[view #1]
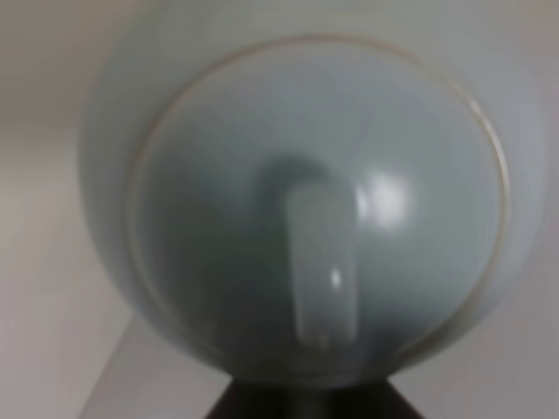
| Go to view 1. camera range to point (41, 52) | 161 millimeters. |
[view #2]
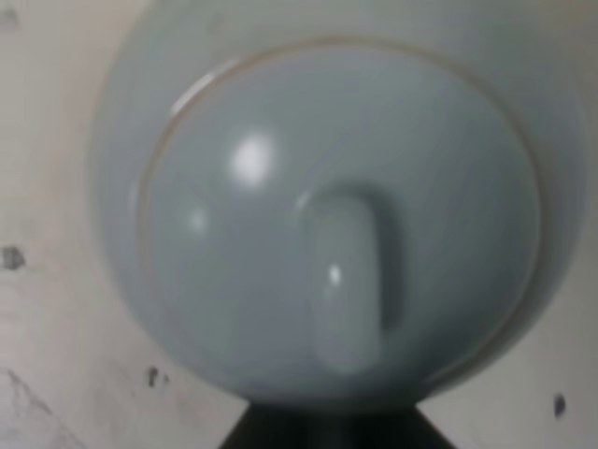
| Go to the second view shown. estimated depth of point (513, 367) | 283 millimeters. |
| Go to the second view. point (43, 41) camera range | 241 millimeters. |
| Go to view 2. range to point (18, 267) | 250 millimeters. |
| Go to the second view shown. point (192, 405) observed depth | 266 millimeters. |
